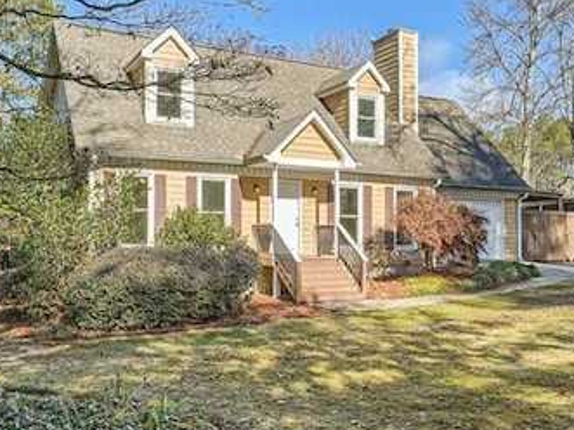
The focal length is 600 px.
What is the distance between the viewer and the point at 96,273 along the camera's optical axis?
10449 millimetres

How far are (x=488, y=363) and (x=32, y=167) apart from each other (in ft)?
29.6

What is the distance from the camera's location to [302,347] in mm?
8761

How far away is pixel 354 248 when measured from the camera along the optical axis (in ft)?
46.8

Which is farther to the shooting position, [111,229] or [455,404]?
[111,229]

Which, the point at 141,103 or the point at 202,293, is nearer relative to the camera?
the point at 202,293

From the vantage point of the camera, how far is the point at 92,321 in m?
10.3

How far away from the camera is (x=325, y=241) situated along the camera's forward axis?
600 inches

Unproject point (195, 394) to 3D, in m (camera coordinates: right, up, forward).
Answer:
(-0.93, -1.83, 6.25)

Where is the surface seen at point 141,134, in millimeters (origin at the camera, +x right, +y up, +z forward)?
(-3416, 1912, 14128)

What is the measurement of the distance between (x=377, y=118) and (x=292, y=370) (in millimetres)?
11407

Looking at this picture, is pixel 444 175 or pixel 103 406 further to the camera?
pixel 444 175

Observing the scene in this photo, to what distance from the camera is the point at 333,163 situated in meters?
14.6

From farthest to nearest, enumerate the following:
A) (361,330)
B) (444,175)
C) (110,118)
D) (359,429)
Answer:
(444,175), (110,118), (361,330), (359,429)

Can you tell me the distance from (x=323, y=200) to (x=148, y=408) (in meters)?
11.6

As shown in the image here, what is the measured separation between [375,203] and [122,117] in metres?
7.12

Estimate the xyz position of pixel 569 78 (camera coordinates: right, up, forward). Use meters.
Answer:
(15.44, 7.44, 31.83)

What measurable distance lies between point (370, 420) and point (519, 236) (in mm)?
16234

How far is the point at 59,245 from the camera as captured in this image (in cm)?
1090

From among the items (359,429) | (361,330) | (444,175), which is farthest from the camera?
(444,175)

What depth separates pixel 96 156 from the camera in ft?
41.5

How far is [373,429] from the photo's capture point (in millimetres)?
5088

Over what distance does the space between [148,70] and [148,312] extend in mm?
5989
